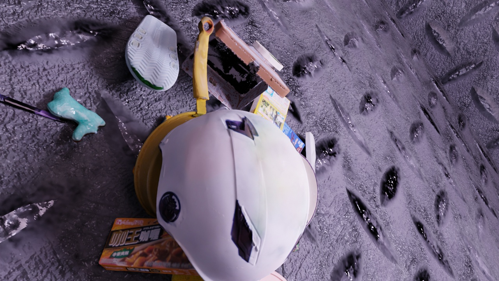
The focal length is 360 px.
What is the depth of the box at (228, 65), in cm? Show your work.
Edges: (213, 28), (288, 92)
Real size ≈ 21.2 cm
Size in pixels = √((288 - 213)² + (92 - 28)²) = 99 px
Distance from the camera = focal length × real size / size in pixels = 360 × 21.2 / 99 = 77.1 cm
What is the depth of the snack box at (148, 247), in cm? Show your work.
Edges: (99, 263), (195, 269)
Real size ≈ 14.1 cm
Size in pixels = √((195 - 99)² + (269 - 263)²) = 96 px
Distance from the camera = focal length × real size / size in pixels = 360 × 14.1 / 96 = 52.9 cm
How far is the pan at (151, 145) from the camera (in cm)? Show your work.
Edges: (213, 25), (136, 194)
Real size ≈ 31.8 cm
Size in pixels = √((213 - 136)² + (194 - 25)²) = 186 px
Distance from the camera = focal length × real size / size in pixels = 360 × 31.8 / 186 = 61.5 cm
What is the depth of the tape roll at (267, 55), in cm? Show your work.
Edges: (253, 42), (281, 69)
Real size ≈ 8.7 cm
Size in pixels = √((281 - 253)² + (69 - 42)²) = 39 px
Distance from the camera = focal length × real size / size in pixels = 360 × 8.7 / 39 = 80.3 cm
